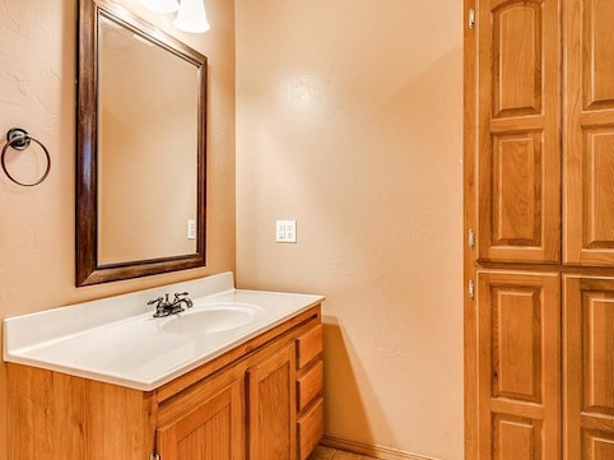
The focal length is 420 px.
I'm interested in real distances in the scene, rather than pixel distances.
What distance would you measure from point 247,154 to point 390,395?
1.47 metres

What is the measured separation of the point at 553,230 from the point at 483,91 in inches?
20.6

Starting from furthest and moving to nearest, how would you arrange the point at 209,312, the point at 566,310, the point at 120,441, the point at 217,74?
the point at 217,74, the point at 209,312, the point at 566,310, the point at 120,441

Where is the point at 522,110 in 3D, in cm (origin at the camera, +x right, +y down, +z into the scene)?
(72, -40, 145)

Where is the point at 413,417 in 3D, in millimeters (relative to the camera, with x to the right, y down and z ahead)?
(513, 909, 2079)

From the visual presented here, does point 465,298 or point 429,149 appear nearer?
point 465,298

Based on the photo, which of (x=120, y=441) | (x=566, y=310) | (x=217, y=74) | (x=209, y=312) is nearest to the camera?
(x=120, y=441)

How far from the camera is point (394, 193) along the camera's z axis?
6.77 feet

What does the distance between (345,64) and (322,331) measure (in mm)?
1381

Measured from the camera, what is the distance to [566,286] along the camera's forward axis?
4.64 ft

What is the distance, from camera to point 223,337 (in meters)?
1.38

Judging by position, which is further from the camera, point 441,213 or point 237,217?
point 237,217

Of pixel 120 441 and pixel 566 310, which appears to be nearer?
pixel 120 441

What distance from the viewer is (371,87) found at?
209 cm

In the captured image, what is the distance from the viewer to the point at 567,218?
1.40 meters

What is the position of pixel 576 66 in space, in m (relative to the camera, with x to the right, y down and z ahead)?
(0.86, -0.52, 1.38)

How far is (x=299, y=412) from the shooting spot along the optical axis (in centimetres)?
185

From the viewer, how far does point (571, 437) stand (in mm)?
1412

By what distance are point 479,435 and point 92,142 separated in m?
1.73

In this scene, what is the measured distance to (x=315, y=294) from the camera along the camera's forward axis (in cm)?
222

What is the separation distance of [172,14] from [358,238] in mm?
1366

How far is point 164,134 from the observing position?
6.03ft

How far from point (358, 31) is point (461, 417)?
6.31 ft
